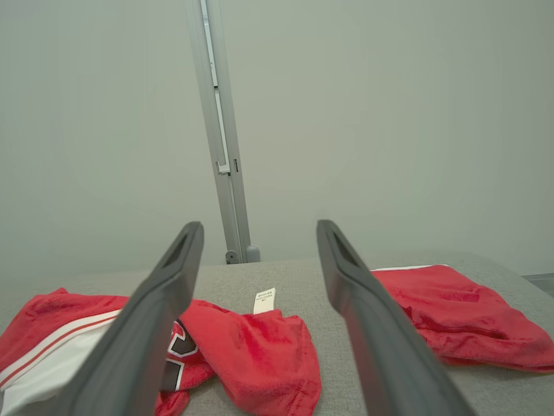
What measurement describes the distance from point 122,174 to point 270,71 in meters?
0.48

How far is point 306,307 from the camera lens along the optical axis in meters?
0.37

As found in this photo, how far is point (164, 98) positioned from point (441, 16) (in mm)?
691

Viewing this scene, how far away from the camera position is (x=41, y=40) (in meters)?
0.64

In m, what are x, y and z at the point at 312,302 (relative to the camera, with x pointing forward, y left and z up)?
(0.379, -0.046, -0.124)

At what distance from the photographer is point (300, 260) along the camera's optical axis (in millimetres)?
510

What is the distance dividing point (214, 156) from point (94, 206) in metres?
0.39

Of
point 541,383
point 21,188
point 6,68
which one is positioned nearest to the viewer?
point 541,383

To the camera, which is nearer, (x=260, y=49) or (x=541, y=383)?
(x=541, y=383)

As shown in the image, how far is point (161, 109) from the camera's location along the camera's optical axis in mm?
706

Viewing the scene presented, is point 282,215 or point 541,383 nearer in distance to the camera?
point 541,383

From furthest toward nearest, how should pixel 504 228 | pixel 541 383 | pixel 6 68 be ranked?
pixel 504 228, pixel 6 68, pixel 541 383

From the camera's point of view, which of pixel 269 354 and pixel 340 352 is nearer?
pixel 269 354

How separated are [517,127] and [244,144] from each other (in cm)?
70.0

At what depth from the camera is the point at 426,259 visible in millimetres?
491

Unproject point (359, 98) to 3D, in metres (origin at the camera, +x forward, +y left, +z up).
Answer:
(0.725, -0.204, 0.273)

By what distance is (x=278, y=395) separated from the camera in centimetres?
23.4

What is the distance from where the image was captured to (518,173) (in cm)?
79.6

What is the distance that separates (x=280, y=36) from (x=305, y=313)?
0.63 meters

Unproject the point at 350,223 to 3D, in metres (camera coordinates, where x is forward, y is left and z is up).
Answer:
(0.827, -0.204, -0.045)

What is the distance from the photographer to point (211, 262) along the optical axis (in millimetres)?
842

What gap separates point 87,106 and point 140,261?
1.519 ft

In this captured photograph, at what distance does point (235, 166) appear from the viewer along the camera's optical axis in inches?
30.18
